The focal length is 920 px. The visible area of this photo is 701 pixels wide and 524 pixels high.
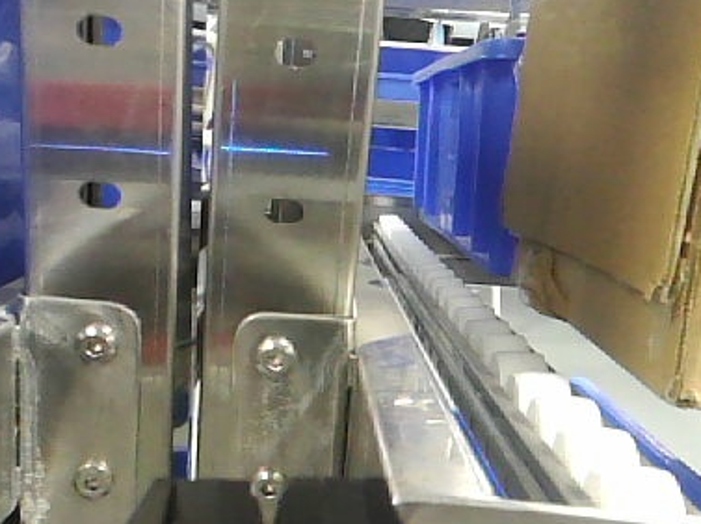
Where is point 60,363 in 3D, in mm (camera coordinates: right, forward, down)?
(-91, 281, 32)

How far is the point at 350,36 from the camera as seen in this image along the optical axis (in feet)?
0.890

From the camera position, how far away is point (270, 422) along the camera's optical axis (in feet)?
0.958

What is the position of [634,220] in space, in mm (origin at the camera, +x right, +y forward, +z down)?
(116, 396, -17)

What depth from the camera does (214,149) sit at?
0.279 meters

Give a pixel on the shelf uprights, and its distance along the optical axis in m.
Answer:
(292, 95), 0.274 m

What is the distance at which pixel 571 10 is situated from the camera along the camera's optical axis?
1.756ft

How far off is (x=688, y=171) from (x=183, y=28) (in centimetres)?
19.3

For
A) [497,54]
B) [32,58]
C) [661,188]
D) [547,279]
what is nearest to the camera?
[32,58]

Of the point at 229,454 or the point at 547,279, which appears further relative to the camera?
the point at 547,279

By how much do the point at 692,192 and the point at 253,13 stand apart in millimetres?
179

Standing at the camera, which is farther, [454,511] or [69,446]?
[69,446]

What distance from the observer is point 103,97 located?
0.875 ft

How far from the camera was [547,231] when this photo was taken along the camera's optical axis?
51.6cm

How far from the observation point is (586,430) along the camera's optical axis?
0.414 metres

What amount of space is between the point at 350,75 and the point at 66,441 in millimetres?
145

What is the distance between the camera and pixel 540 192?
0.551 meters

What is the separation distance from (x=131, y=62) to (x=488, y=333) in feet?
1.091
